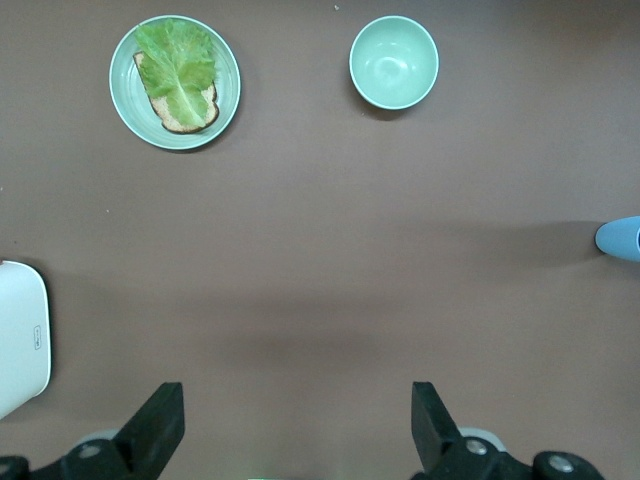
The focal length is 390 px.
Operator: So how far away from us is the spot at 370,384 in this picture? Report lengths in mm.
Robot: 690
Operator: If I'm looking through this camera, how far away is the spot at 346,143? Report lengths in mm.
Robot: 639
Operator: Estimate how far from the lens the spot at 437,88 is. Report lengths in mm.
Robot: 634
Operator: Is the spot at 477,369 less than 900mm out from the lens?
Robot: yes
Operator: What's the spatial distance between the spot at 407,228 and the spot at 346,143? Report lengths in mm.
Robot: 176
